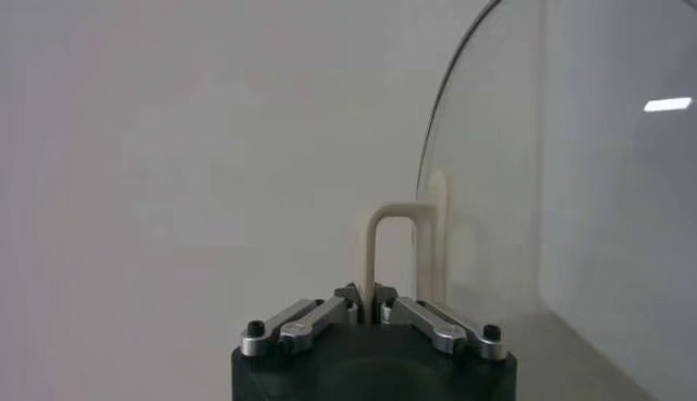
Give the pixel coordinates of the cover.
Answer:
[545,165]

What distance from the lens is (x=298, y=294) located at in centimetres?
58.4

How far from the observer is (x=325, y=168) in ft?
1.80

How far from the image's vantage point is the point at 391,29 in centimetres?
51.0

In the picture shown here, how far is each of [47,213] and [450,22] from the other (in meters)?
0.69

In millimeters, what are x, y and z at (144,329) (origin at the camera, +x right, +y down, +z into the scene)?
(-352, 217, 607)

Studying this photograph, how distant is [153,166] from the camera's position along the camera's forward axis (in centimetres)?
55.7

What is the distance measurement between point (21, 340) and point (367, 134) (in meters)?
0.69

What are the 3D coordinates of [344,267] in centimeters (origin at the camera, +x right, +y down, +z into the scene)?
(-0.9, 10.4, 57.3)

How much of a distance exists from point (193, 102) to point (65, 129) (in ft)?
0.68

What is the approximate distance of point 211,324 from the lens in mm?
601

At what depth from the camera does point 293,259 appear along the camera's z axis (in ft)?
1.89

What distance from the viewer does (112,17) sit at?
0.52 metres

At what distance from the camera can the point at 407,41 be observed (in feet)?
1.68

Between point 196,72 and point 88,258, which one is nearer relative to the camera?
point 196,72

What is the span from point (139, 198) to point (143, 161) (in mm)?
60

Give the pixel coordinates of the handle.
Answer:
(369, 254)
